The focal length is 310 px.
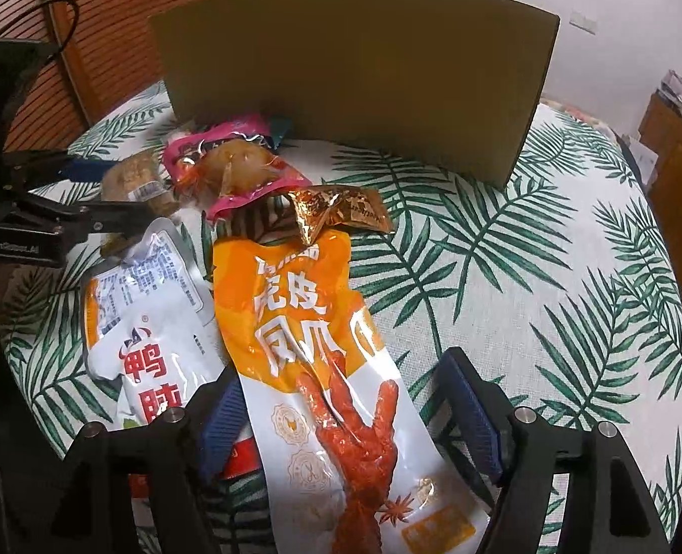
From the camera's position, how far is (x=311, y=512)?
7.9cm

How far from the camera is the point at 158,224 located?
0.481 ft

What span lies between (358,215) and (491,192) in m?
0.094

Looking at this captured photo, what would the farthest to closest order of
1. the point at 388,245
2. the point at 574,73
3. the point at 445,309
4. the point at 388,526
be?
1. the point at 574,73
2. the point at 388,245
3. the point at 445,309
4. the point at 388,526

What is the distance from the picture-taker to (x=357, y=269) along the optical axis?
0.482ft

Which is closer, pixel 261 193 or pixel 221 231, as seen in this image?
pixel 261 193

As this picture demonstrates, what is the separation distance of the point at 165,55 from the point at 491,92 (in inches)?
10.16

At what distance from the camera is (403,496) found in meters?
0.083

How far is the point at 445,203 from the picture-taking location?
6.77 inches

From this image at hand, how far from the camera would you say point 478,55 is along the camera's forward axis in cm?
11.7

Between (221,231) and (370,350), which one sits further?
(221,231)

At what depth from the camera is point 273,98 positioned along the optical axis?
0.194 metres

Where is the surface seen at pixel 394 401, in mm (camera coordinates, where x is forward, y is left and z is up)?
(103, -19, -45)

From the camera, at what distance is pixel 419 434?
0.316 feet

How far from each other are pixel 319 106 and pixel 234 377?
176 millimetres

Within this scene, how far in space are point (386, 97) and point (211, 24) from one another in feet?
0.460

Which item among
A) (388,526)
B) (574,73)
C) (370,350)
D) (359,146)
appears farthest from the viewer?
(574,73)

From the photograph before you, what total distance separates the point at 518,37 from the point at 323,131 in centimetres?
14.6

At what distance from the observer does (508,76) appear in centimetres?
11.8

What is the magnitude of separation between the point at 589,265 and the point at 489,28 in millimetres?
146

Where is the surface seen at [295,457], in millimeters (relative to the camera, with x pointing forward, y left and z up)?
(89, 15, -60)

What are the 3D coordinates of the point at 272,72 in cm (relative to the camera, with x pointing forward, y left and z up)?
(17.4, 4.8, 14.0)
